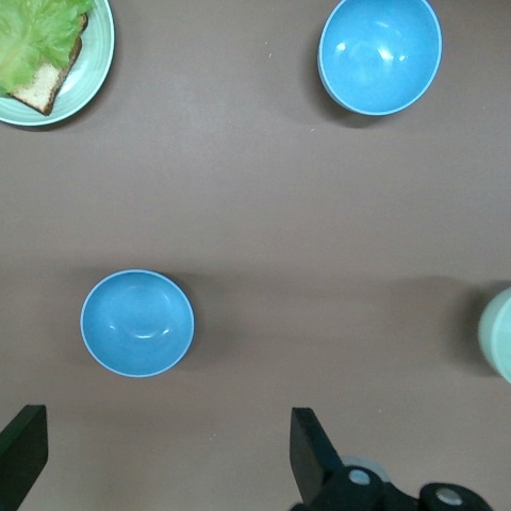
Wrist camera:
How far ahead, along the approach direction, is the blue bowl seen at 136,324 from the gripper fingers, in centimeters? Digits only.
36.6

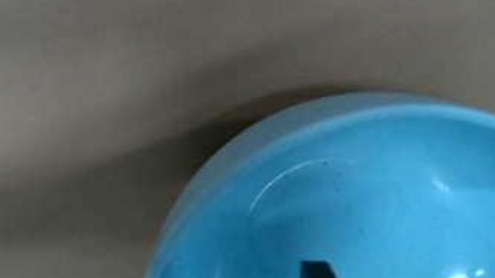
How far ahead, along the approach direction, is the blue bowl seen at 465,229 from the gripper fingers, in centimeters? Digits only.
2.4

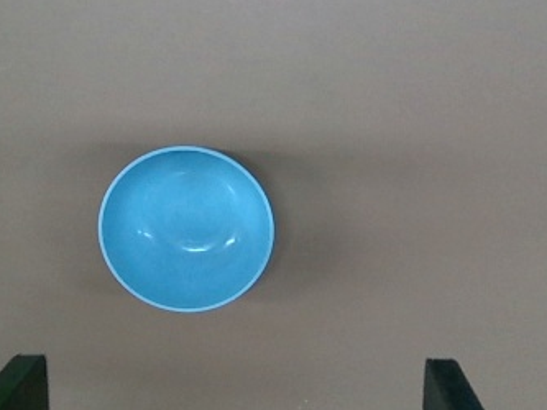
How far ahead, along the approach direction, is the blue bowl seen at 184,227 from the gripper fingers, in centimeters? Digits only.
36.6

